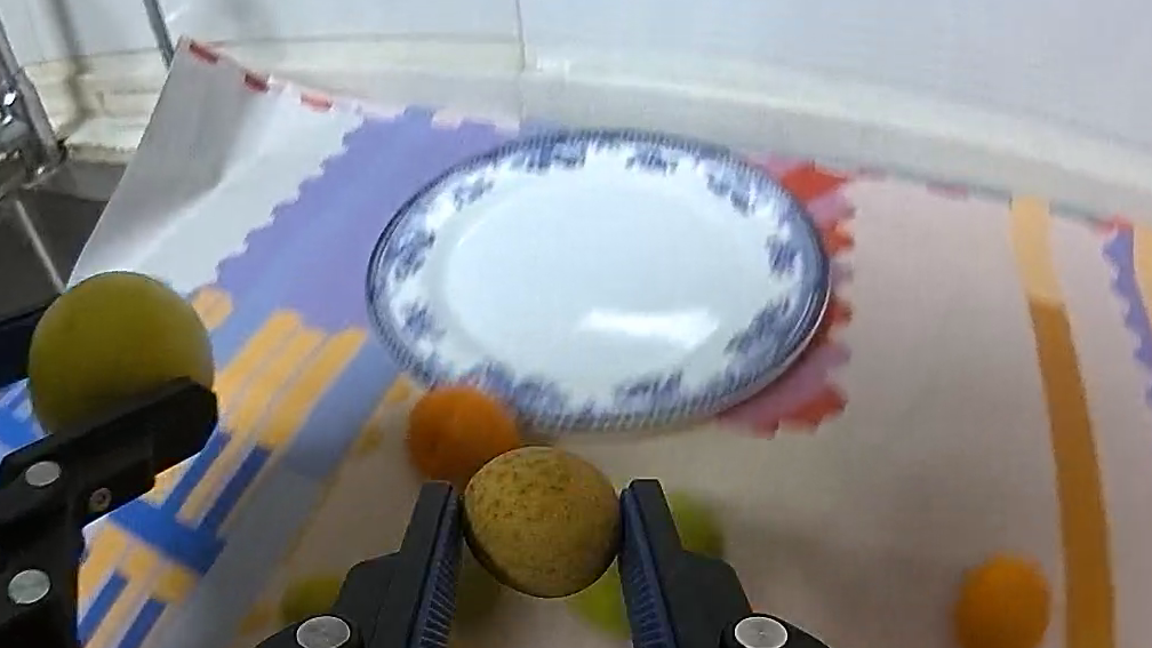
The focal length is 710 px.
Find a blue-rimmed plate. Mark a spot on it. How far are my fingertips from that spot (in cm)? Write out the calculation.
Where the fingertips would meet: pixel (545, 505), depth ≈ 12.9 cm
Blue-rimmed plate: pixel (615, 280), depth ≈ 33.0 cm
Ahead = object depth - fingertip depth = 33.0 - 12.9 = 20.1 cm
Right of the fingertips ≈ 3.5 cm
Down from the fingertips ≈ -5.1 cm
Straight-line distance = √(ahead² + right² + down²) = √(20.1² + 3.5² + (-5.1)²) = 21.0 cm
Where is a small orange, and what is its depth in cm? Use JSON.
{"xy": [1001, 605], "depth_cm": 16.8}
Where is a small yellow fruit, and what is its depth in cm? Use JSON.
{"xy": [113, 336], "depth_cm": 12.6}
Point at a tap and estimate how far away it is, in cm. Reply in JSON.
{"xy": [24, 135], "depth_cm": 52.7}
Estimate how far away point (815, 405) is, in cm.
26.6
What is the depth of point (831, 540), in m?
0.222
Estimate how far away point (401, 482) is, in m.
0.257
